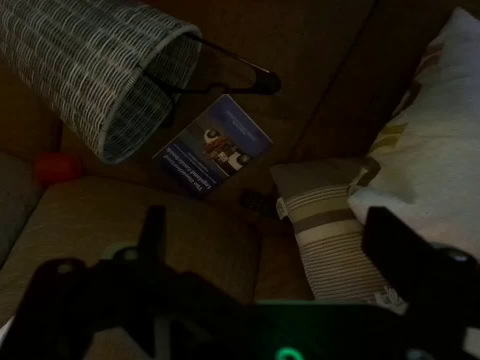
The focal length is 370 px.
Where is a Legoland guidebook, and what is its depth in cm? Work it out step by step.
Pixel: (216, 145)
Edge pixels: (178, 182), (250, 117)
Size in the image = √((250 − 178)² + (182 − 117)²) = 97 px
Real size ≈ 23.0 cm
Depth = focal length × real size / size in the image = 370 × 23.0 / 97 = 87.7 cm
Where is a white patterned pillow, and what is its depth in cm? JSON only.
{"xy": [441, 135], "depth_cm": 55.4}
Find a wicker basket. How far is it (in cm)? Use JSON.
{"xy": [87, 60], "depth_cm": 55.3}
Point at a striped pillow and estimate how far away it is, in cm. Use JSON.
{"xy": [331, 240], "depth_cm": 70.7}
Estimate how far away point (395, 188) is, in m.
0.551
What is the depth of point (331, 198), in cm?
73.6
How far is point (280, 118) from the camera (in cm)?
77.8
